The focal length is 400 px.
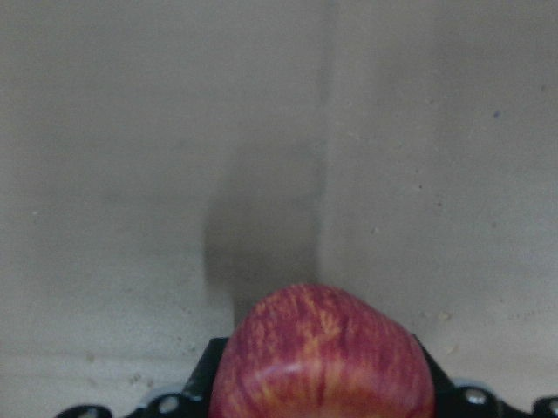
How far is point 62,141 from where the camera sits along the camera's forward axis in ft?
0.47

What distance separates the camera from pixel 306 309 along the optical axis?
11.2cm

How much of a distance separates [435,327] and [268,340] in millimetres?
81

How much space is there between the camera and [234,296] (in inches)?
6.03

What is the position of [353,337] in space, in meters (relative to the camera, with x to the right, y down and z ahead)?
(0.018, 0.034, 0.104)

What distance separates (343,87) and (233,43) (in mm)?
41

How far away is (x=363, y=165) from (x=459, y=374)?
0.09 meters

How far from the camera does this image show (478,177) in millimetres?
147

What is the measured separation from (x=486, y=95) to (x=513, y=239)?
5.4 cm

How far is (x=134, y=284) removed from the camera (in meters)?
0.15

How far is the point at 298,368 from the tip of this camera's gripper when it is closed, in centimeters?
6.4

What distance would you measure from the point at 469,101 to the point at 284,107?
66 mm

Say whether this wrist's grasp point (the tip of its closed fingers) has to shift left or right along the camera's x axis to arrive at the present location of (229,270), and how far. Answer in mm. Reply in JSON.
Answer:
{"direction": "left", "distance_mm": 31}

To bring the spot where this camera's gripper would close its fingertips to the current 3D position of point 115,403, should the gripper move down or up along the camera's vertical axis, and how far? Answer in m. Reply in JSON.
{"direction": "down", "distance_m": 0.018}

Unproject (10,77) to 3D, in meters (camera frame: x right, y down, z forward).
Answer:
(-0.096, -0.045, 0.141)

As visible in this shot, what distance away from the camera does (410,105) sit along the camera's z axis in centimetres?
14.3

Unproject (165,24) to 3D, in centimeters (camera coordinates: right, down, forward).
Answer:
(-4.1, -6.3, 13.8)

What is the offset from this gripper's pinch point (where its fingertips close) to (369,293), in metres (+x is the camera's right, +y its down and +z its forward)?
(0.021, -0.027, -0.006)

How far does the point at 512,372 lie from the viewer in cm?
15.8

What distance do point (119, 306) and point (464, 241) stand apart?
133mm

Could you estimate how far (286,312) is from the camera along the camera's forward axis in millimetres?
112

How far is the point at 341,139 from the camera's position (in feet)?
0.47
